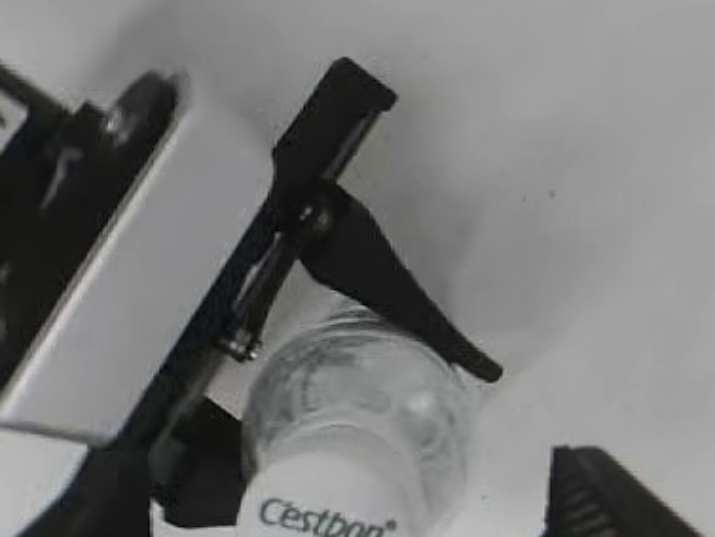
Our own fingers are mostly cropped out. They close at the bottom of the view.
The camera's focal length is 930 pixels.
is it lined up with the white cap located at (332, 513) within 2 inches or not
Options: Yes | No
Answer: Yes
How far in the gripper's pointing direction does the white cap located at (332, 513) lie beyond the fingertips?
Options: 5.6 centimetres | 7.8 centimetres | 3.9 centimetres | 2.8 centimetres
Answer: 2.8 centimetres
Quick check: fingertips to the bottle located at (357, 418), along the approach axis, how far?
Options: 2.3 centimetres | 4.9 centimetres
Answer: 4.9 centimetres
